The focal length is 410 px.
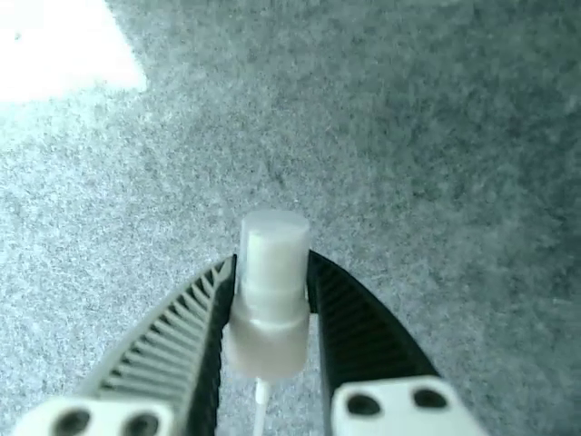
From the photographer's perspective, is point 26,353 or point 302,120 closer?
point 302,120

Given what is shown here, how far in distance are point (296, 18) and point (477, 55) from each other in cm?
9.7

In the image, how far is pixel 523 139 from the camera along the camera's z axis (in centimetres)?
20.5

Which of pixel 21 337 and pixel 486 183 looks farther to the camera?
pixel 21 337

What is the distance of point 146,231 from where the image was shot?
27.2cm

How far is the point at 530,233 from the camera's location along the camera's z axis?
20.9cm

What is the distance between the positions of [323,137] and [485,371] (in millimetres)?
155

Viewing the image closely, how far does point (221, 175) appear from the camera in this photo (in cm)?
25.2

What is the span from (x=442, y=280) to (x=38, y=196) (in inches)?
10.81

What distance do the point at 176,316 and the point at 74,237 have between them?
0.730 feet

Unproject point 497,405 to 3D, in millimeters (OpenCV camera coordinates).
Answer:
(113, 100, 223)

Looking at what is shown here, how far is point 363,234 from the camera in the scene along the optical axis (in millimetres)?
233

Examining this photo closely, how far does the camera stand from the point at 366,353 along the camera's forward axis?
0.091 metres

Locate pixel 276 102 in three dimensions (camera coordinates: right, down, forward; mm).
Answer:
(-7, -69, 236)

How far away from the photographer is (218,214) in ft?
0.840

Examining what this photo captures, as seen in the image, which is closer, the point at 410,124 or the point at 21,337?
the point at 410,124

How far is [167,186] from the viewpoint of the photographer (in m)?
0.263

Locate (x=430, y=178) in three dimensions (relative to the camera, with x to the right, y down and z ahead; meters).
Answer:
(0.075, -0.023, 0.219)

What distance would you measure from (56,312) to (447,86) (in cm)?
29.8

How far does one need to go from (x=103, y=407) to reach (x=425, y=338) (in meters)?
0.193

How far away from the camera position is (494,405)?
0.223 meters
